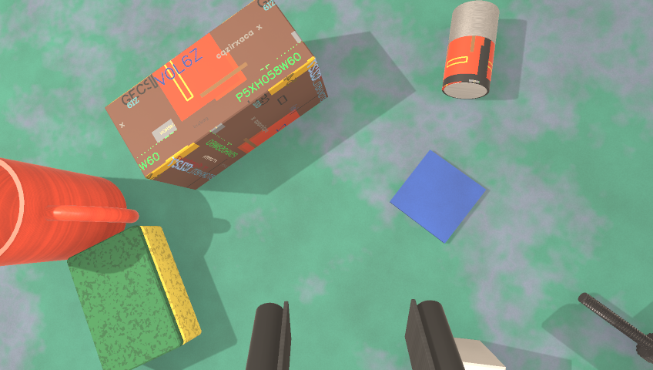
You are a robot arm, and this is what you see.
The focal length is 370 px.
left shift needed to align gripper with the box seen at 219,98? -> Yes.
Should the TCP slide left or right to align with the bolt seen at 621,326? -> Right.
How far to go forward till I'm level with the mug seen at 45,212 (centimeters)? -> 9.8 cm.
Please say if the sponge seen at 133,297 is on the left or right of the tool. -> Left.
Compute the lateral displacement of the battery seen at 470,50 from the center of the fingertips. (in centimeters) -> Right 9.6 cm.
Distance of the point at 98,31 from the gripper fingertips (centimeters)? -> 34.8 cm.
